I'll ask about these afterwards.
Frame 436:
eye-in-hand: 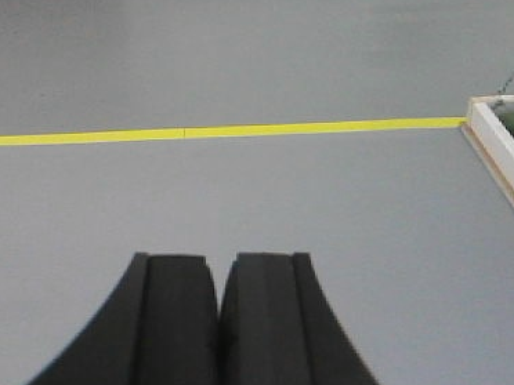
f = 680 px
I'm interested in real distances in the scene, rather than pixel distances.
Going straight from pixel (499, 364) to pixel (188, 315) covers 1.23 m.
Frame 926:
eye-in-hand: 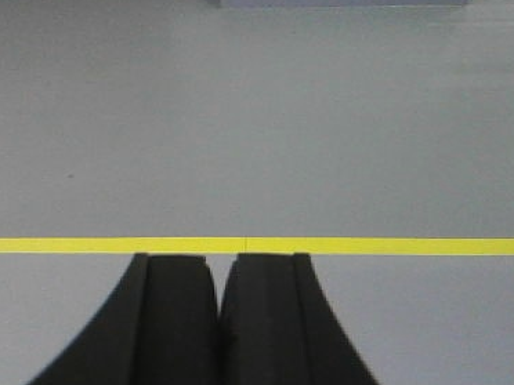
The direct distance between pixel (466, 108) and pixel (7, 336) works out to 1.36 m.
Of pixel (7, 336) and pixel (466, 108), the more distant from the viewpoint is pixel (466, 108).
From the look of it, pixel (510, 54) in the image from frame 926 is 2.25 m from the camera.
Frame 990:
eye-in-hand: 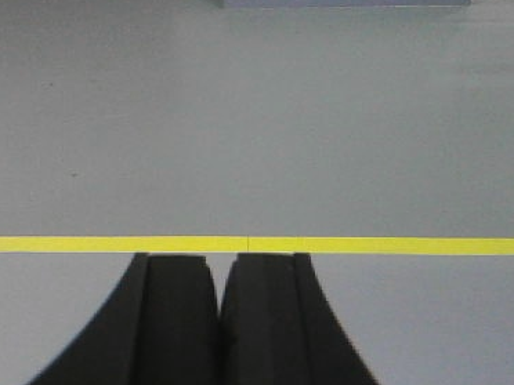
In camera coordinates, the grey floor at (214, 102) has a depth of 2.02 m.
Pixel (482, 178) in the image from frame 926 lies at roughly 1.69 m from the camera.
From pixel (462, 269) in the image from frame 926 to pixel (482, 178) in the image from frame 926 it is 0.35 m.
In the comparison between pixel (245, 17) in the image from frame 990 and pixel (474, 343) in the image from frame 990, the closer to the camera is pixel (474, 343) in the image from frame 990.
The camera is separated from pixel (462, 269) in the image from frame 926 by 1.42 m.
